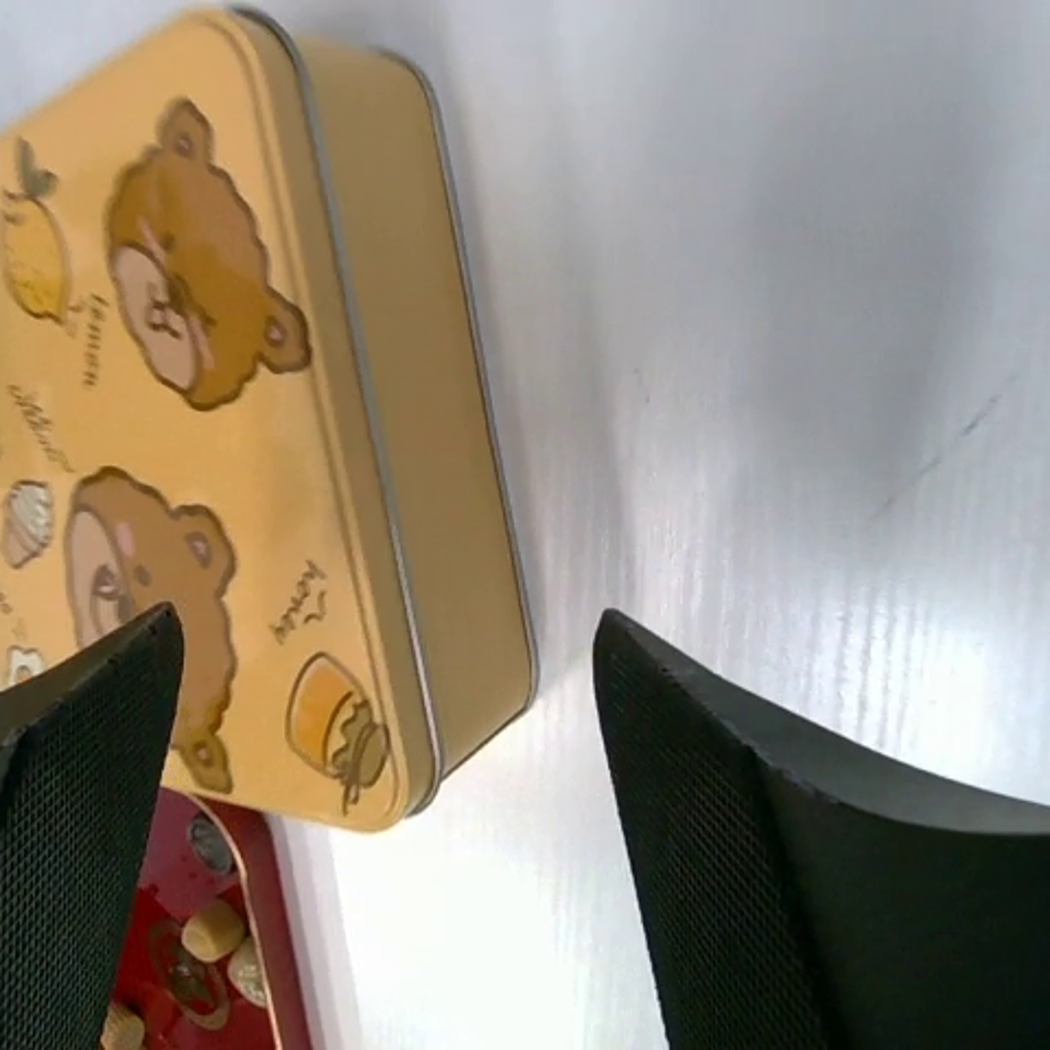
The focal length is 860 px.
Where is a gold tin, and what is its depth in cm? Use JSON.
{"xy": [182, 305], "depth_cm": 18.9}
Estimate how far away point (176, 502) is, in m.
0.208
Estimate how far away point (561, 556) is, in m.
0.218
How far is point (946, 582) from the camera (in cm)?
16.7
